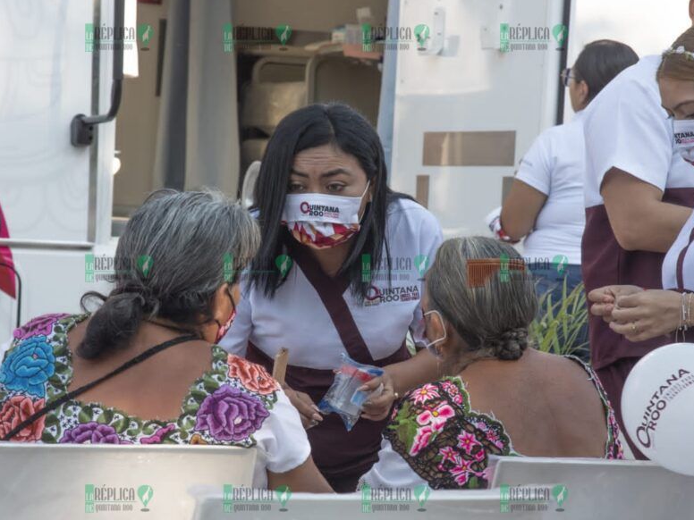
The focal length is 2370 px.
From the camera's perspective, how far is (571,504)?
3828 millimetres

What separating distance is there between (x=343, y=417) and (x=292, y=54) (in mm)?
8595

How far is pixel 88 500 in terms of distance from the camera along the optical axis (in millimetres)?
3816

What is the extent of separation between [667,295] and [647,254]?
2.88 ft

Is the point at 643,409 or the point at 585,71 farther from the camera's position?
the point at 585,71

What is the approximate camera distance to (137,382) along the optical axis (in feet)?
14.3

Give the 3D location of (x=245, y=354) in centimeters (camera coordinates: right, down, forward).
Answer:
(-26, 24, 607)

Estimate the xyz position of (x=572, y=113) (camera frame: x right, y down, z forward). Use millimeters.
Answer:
(869, -563, 9142)

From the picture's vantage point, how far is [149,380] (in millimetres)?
4364

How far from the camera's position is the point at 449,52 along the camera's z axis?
999cm

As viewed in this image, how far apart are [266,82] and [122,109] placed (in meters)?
1.10

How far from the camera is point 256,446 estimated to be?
418cm

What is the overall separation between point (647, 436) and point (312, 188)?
2.18 m

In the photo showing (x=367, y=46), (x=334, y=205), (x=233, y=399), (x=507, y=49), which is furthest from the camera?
(x=367, y=46)

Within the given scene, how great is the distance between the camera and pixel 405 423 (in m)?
4.55

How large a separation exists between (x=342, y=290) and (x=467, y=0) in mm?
4182

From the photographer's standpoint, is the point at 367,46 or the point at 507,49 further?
the point at 367,46

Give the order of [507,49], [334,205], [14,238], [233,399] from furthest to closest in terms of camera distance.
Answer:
[507,49], [14,238], [334,205], [233,399]

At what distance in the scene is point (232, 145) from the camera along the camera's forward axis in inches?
536

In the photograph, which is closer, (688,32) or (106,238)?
(688,32)

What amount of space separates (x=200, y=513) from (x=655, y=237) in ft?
6.86

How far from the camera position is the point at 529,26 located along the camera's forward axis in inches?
363

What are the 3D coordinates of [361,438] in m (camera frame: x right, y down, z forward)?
(0.04, 0.44, 5.83)
